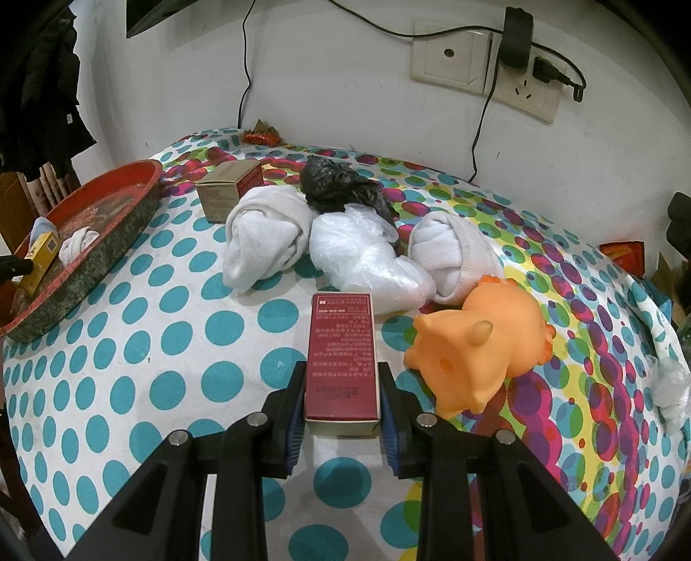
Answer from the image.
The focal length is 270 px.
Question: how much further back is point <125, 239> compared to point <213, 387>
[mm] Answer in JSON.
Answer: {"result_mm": 63}

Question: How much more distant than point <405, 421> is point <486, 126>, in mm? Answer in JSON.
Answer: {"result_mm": 146}

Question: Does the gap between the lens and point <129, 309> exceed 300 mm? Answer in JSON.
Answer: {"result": false}

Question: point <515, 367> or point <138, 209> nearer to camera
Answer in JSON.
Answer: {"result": "point <515, 367>"}

